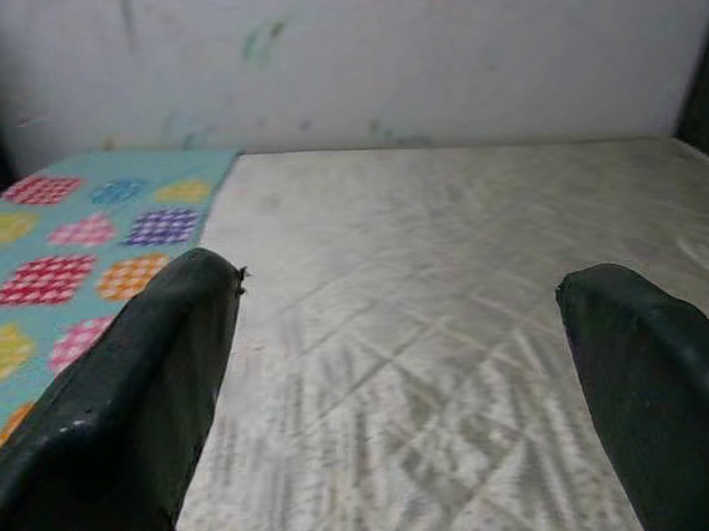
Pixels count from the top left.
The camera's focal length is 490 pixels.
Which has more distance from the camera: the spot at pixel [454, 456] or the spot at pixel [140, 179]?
The spot at pixel [140, 179]
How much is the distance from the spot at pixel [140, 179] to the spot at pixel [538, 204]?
89 cm
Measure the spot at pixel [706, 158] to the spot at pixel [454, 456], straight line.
112 cm
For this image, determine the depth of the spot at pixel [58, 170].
117 cm
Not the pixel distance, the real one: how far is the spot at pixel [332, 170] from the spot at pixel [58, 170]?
65 cm
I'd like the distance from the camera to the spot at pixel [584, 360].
9 cm
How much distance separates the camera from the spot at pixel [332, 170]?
119 cm
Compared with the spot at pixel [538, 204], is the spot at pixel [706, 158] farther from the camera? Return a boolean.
True
